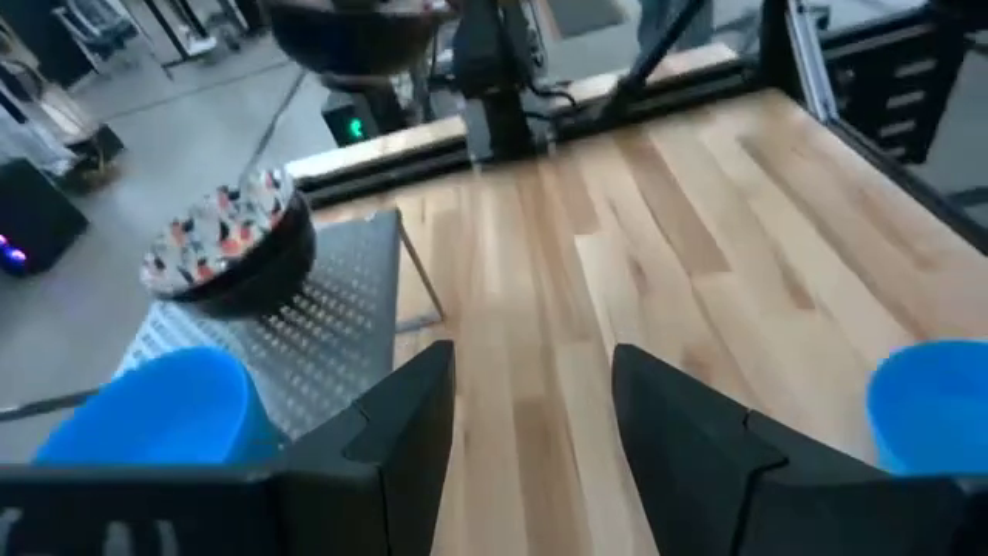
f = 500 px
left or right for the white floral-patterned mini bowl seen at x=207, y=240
Relative to the end effector, the white floral-patterned mini bowl seen at x=207, y=240 falls on the left.
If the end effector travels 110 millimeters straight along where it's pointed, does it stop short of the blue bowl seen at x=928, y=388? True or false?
true
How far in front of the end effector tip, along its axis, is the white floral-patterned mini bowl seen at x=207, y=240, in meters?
The white floral-patterned mini bowl seen at x=207, y=240 lies ahead of the gripper tips, along the gripper axis, by 0.233 meters.
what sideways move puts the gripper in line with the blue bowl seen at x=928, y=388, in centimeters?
Compared with the fingertips, the blue bowl seen at x=928, y=388 sits off to the side by 28.0 centimeters to the right.
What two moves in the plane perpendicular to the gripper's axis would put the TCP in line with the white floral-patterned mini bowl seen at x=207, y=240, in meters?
The in-plane displacement from the gripper axis to the white floral-patterned mini bowl seen at x=207, y=240 amounts to 0.210 meters to the left and 0.033 meters down.
